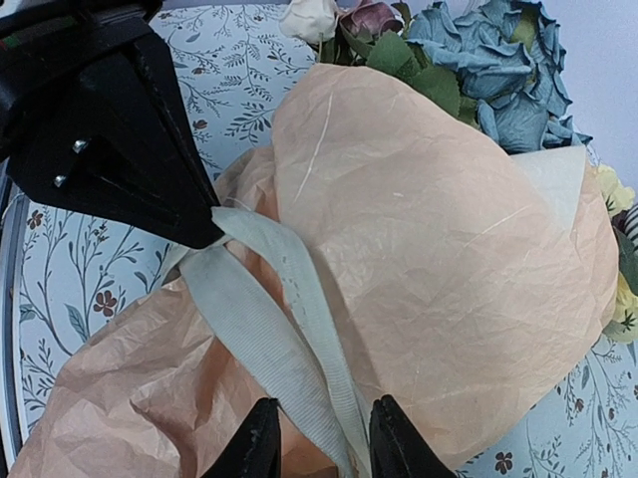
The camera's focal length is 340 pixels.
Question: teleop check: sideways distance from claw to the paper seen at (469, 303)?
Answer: right 0.05 m

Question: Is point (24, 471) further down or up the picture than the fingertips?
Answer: down

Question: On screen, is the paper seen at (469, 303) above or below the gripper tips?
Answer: above

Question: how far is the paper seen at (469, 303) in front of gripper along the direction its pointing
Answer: 0.03 m

